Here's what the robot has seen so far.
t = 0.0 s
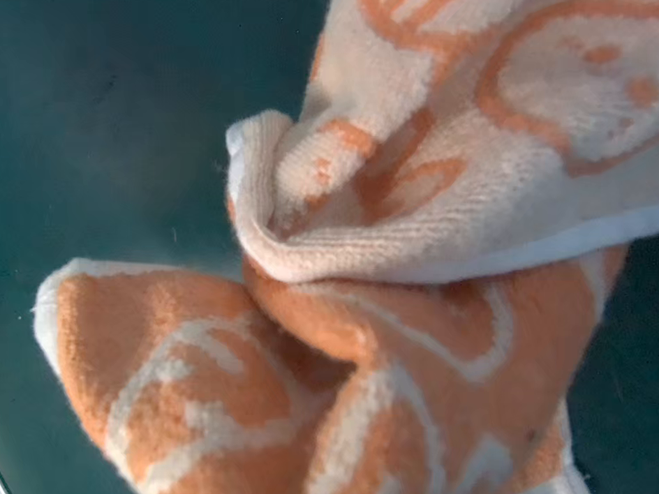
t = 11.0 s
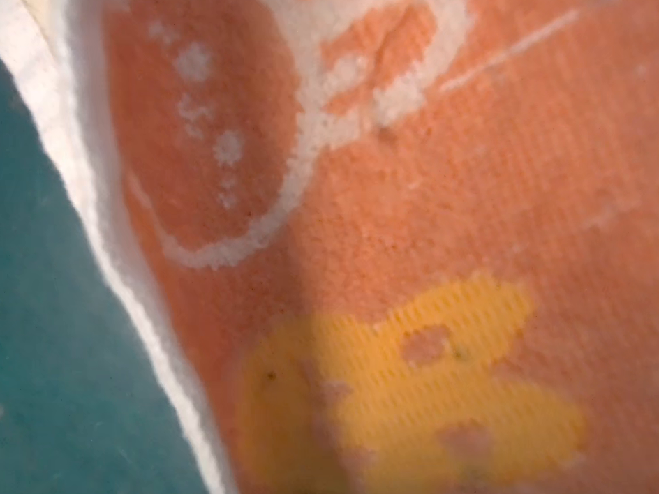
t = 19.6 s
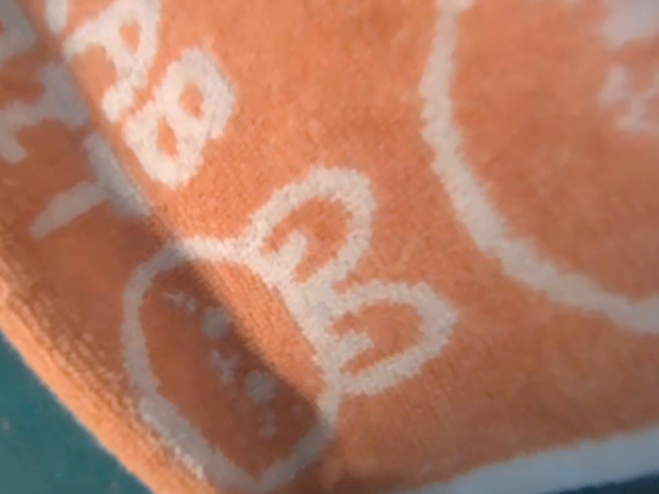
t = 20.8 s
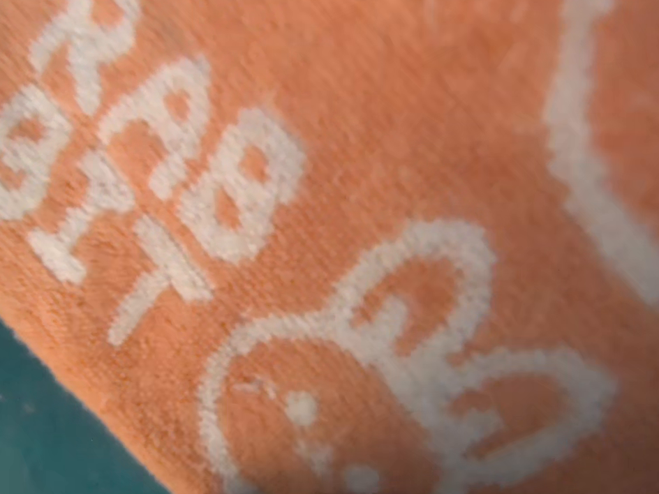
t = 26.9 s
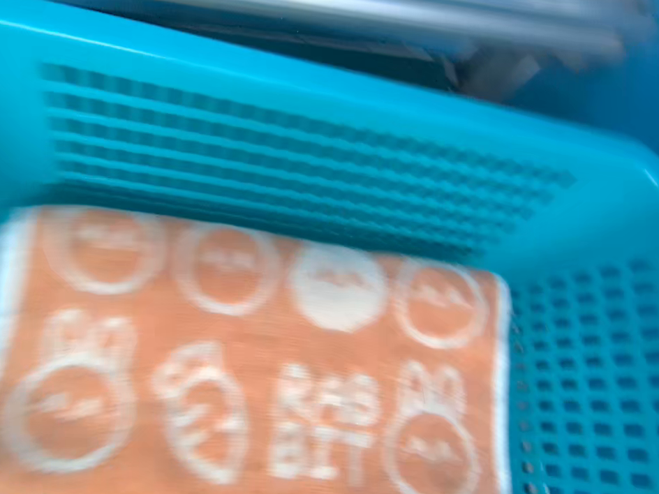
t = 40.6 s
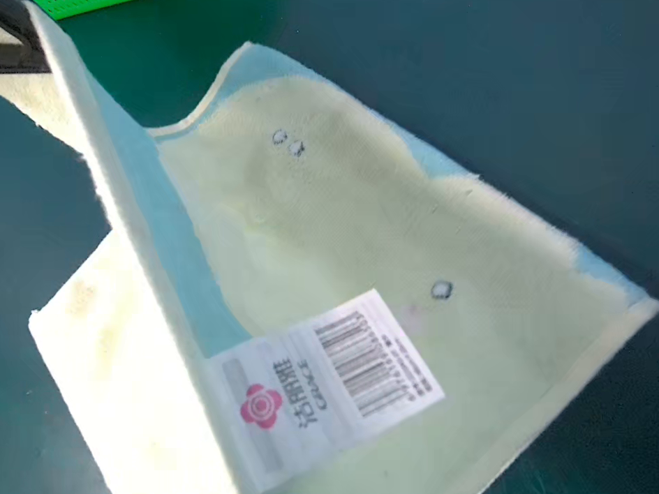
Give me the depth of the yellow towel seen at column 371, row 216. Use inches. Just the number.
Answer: 9.8
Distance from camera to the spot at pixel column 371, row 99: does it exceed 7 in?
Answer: yes
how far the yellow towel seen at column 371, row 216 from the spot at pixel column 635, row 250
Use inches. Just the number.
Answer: 4.3
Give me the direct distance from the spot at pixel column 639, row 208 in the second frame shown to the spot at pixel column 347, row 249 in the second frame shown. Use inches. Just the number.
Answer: 1.5
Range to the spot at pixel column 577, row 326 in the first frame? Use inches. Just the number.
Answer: 4.1
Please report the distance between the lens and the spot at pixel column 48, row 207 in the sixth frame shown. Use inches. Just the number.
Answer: 12.7
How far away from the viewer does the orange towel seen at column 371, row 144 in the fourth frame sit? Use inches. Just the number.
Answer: 2.9
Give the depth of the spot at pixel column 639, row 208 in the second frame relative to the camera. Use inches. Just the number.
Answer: 2.8
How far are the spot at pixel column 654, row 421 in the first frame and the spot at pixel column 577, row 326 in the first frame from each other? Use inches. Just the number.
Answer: 3.6
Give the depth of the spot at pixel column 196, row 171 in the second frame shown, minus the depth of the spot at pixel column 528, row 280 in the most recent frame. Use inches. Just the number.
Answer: -5.5
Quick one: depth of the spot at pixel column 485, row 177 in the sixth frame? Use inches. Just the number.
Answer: 9.8
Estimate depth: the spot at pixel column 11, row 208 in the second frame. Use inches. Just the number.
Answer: 4.1
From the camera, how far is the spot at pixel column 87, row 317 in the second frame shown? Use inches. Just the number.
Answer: 4.0
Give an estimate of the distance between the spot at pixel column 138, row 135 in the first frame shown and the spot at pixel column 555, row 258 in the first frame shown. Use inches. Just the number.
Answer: 7.9
